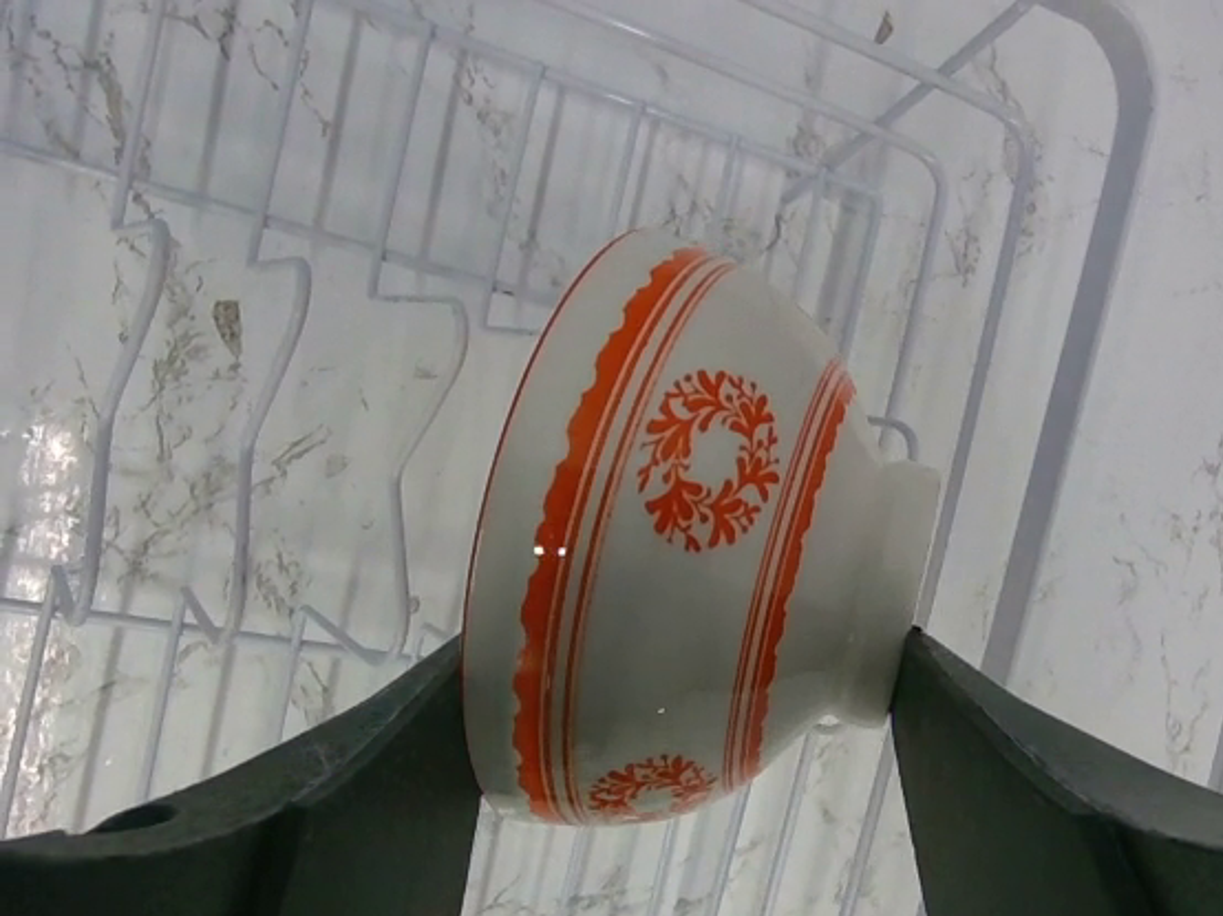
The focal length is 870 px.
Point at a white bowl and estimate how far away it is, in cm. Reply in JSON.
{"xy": [698, 557], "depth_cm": 11.5}
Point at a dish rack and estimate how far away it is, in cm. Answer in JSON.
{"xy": [424, 164], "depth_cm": 25.2}
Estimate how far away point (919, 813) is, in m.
0.124
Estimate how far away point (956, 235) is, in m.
0.307
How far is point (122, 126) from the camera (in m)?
0.229
